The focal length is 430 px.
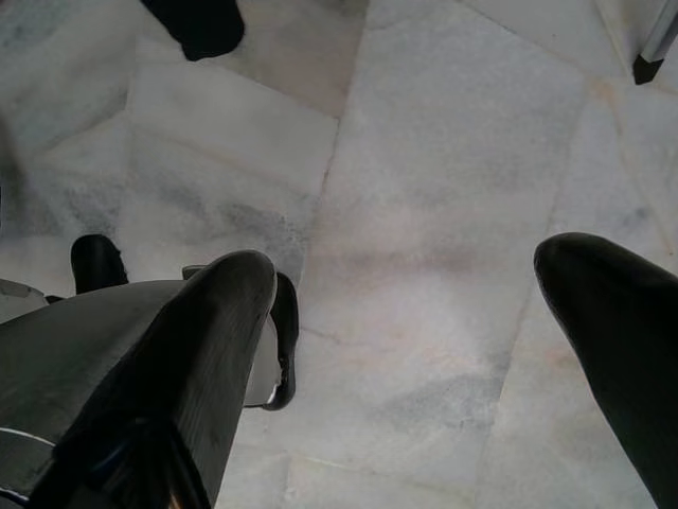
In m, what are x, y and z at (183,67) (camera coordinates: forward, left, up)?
(0.609, 0.223, 0.263)

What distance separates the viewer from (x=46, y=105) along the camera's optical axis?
616 millimetres

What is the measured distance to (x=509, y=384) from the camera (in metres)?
0.631

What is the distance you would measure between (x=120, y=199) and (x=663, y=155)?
78.7 cm

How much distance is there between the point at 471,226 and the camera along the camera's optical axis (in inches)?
24.31

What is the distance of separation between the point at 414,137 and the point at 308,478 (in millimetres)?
532

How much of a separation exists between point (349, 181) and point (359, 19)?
0.229 metres

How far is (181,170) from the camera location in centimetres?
61.8

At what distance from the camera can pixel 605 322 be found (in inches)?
3.11

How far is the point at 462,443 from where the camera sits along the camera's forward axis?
63.9 centimetres

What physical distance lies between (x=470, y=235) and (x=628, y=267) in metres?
0.558

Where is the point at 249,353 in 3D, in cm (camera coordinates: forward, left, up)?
(8.9, 1.9, -2.1)

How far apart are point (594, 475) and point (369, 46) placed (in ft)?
2.346

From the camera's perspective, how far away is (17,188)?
62.5cm

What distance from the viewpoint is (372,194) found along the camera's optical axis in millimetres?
617

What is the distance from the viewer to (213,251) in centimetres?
62.5

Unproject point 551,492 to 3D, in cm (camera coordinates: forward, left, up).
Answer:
(64.3, -32.0, -36.5)

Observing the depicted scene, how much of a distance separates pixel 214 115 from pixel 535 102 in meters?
0.459
